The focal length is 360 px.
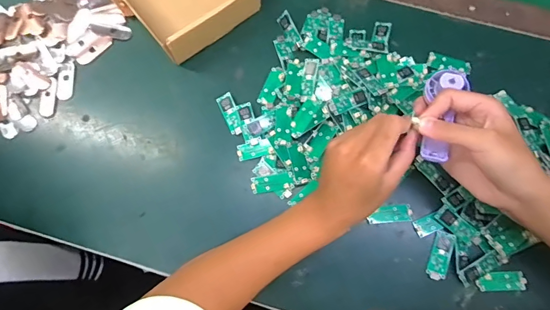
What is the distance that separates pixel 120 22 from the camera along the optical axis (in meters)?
0.46

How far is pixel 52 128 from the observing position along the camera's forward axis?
43.4 centimetres

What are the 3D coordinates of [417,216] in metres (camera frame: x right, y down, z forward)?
(0.160, 0.069, 0.401)

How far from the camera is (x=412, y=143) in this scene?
330 millimetres

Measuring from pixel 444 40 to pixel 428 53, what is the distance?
0.081 feet

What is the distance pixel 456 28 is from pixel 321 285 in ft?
1.15

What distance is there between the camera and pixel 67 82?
443 mm

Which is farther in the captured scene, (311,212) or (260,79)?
(260,79)

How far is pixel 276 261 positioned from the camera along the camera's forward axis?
34.6 centimetres

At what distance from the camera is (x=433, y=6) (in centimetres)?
46.1

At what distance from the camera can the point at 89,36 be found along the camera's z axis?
0.45m

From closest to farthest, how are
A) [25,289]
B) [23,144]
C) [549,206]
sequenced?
[549,206]
[23,144]
[25,289]

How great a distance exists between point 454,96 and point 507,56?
0.588 feet

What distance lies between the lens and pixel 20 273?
0.43 metres

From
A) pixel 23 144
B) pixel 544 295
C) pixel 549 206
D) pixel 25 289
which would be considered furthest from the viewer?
pixel 25 289

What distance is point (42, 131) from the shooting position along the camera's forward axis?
432mm

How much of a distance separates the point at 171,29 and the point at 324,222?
0.30m

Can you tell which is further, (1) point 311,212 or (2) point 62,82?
(2) point 62,82

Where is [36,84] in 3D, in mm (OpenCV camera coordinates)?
(-290, -86, 436)

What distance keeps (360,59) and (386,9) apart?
8.1 cm

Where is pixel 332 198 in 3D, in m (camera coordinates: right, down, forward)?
(0.054, 0.041, 0.338)

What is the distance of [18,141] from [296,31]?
0.36 metres
